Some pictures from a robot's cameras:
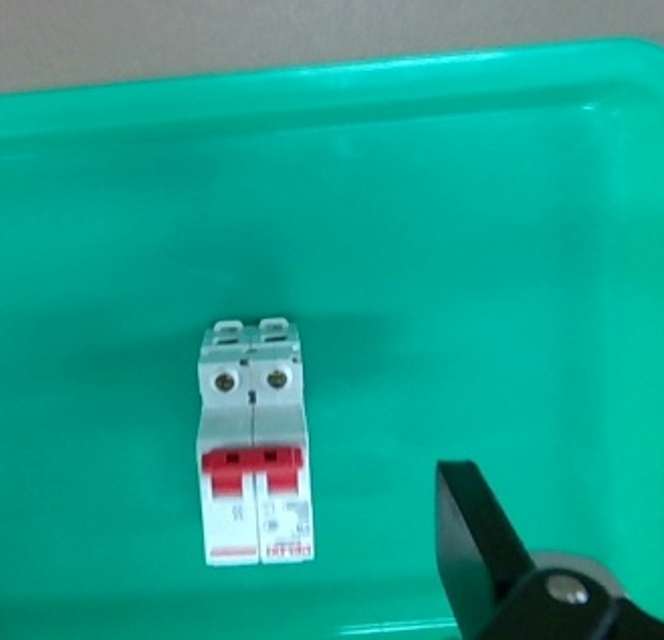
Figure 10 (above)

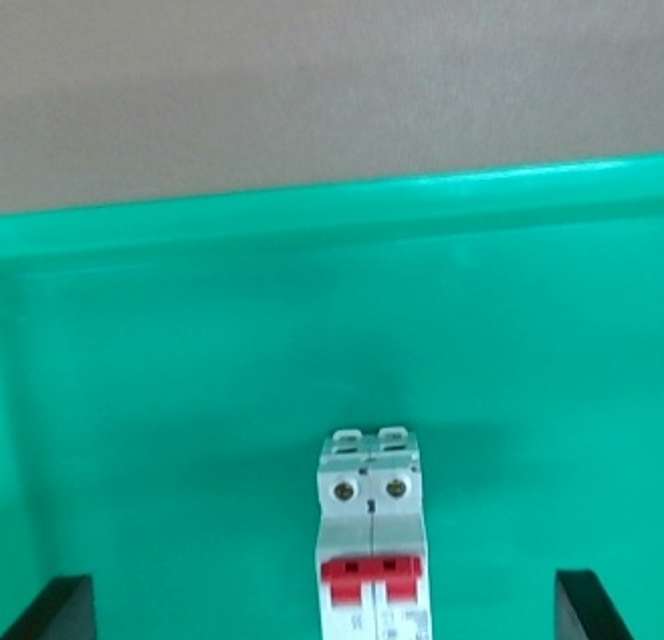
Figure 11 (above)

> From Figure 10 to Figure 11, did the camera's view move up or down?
Up
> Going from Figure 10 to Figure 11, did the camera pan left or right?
Left
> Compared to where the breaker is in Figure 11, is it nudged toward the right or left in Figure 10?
Left
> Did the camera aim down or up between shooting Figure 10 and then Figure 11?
Up
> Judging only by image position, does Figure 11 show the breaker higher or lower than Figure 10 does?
Lower
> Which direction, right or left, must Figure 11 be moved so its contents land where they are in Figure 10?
Left
